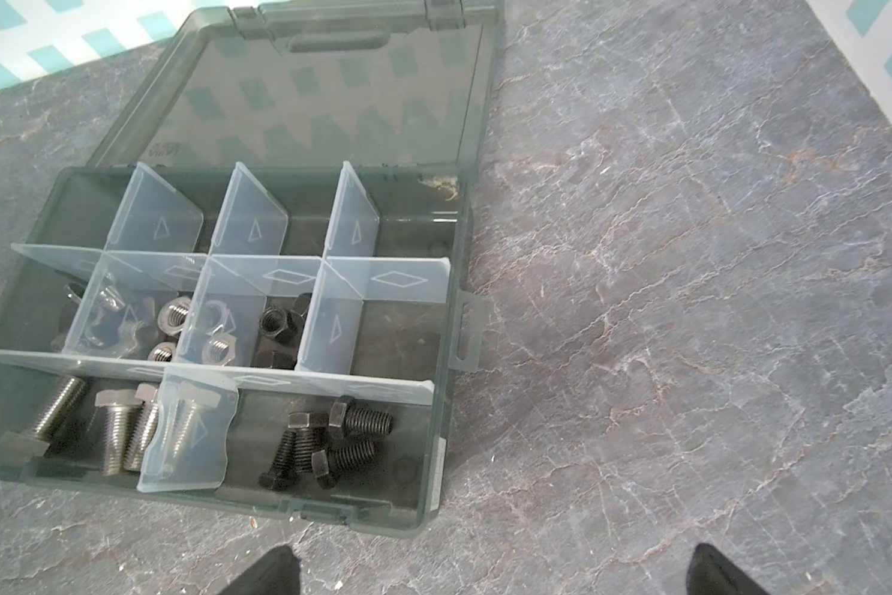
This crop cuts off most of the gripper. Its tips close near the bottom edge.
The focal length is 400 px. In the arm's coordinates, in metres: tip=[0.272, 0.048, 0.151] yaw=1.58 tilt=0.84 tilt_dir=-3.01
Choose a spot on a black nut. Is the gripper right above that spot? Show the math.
Black nut: pixel (269, 356)
Spot straight below the gripper: (523, 536)
Gap right in the picture ~ -0.169 m
Gap up in the picture ~ 0.107 m
Picture right, in the arm's axes = (cos(yaw), sin(yaw)) = (cos(1.58), sin(1.58)) = (-0.009, 1.000)
Picture up, in the arm's axes = (-sin(yaw), cos(yaw)) = (-1.000, -0.009)
Move = gap right * picture right + gap up * picture up = -0.169 * (-0.009, 1.000) + 0.107 * (-1.000, -0.009) = (-0.105, -0.170) m
Target = tip + move = (0.272, 0.048) + (-0.105, -0.170) = (0.167, -0.122) m
Distance to move = sqrt((-0.105)**2 + (-0.170)**2) = 0.200 m
Lined up (within 0.02 m)? 0.200 >= 0.02, so no
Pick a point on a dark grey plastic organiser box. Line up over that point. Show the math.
Dark grey plastic organiser box: pixel (277, 176)
Spot straight below the gripper: (523, 536)
Gap right in the picture ~ -0.150 m
Gap up in the picture ~ 0.205 m
Picture right, in the arm's axes = (cos(yaw), sin(yaw)) = (cos(1.58), sin(1.58)) = (-0.009, 1.000)
Picture up, in the arm's axes = (-sin(yaw), cos(yaw)) = (-1.000, -0.009)
Move = gap right * picture right + gap up * picture up = -0.150 * (-0.009, 1.000) + 0.205 * (-1.000, -0.009) = (-0.204, -0.152) m
Target = tip + move = (0.272, 0.048) + (-0.204, -0.152) = (0.068, -0.104) m
Distance to move = sqrt((-0.204)**2 + (-0.152)**2) = 0.254 m
Lined up before moving (within 0.02 m)? 0.254 >= 0.02, so no
